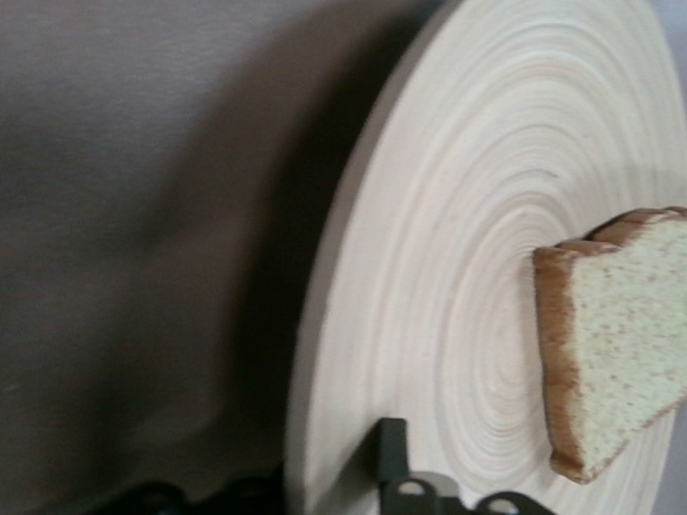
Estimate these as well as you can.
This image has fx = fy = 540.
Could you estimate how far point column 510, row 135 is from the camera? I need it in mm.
194 mm.
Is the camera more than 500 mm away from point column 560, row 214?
No.
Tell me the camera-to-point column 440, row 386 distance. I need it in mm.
189 mm.
